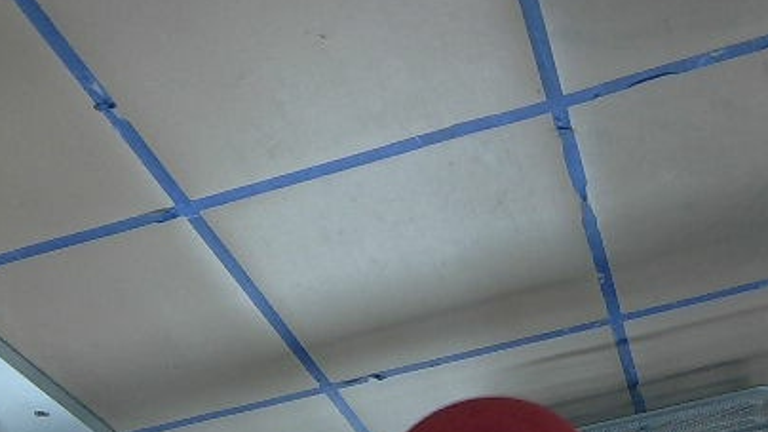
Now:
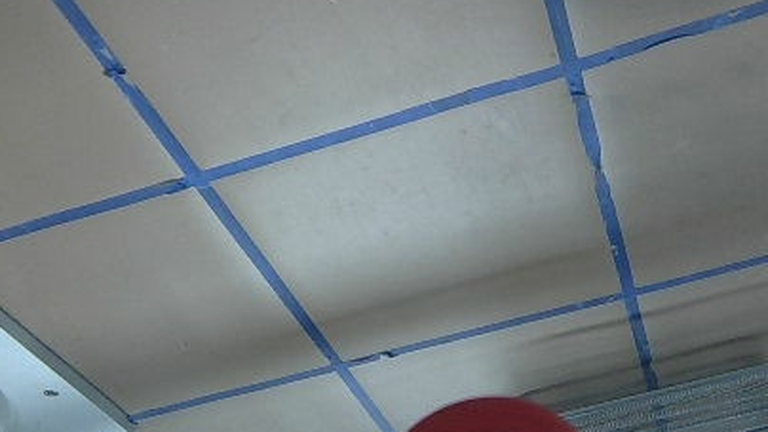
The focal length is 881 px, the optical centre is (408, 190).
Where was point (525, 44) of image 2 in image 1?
[511, 81]
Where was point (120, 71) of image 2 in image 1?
[110, 105]
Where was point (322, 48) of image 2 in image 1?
[310, 84]
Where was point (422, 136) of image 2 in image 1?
[410, 168]
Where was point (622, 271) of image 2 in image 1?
[609, 298]
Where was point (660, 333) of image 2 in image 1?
[646, 358]
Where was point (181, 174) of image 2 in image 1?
[171, 203]
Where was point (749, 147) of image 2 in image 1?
[734, 180]
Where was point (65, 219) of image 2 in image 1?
[56, 247]
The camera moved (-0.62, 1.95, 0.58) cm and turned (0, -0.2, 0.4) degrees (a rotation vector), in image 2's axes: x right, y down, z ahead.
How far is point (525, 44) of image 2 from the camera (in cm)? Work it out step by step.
Same point in image 1: (511, 81)
Lens distortion: small
Corrected for the turn = (511, 81) rotated by (0, 0.2, -0.4) degrees = (513, 80)
Shift in y = 80 - 44 = 36 px
Pixels from centre = 80 - 190 = -110 px
Depth = (focal length * move down - pixels from centre * move ahead) / shift = (881 * 1.95 - (-110) * 0.58) / 36 = (1717.95 - (-63.8)) / 36 = 1781.75 / 36 = 49.5 cm
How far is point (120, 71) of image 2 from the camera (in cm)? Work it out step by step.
Same point in image 1: (110, 105)
Lens distortion: small
Corrected for the turn = (110, 105) rotated by (0, 0.2, -0.4) degrees = (113, 107)
Shift in y = 107 - 71 = 36 px
Pixels from centre = 107 - 190 = -83 px
Depth = (focal length * move down - pixels from centre * move ahead) / shift = (881 * 1.95 - (-83) * 0.58) / 36 = (1717.95 - (-48.14)) / 36 = 1766.09 / 36 = 49.1 cm
